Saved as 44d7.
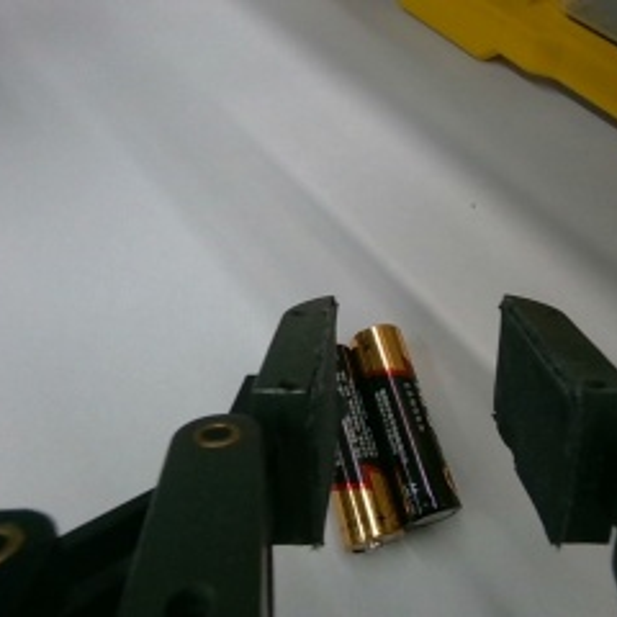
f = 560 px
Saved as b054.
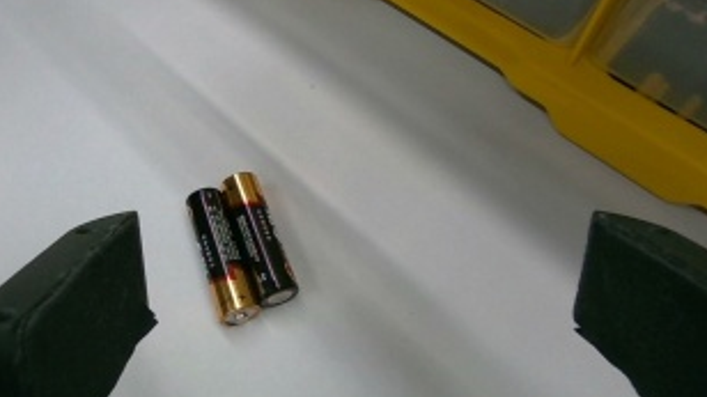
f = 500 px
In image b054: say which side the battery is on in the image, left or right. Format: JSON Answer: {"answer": "left"}
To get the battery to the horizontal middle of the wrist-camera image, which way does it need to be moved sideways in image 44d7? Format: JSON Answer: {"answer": "left"}
